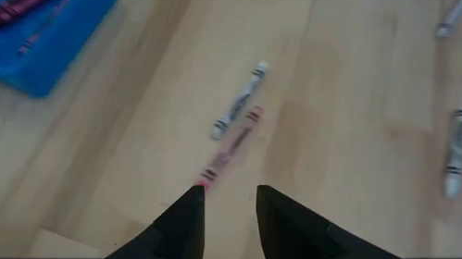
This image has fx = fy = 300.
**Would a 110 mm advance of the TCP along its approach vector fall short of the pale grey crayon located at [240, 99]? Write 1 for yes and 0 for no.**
1

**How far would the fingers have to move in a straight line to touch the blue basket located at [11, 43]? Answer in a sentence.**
Right now, the blue basket located at [11, 43] is 238 mm from the gripper tips.

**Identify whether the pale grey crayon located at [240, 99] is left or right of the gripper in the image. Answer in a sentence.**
The pale grey crayon located at [240, 99] lies to the gripper's right.

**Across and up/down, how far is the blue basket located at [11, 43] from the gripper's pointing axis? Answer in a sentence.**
In the gripper frame, pointing the fingers straight at the blue basket located at [11, 43] calls for a shift of 170 mm left and 53 mm up.

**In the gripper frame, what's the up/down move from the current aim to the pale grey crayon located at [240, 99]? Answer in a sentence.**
On the wrist cam picture, the pale grey crayon located at [240, 99] is away from where the fingers aim, vertically, by 8 mm up.

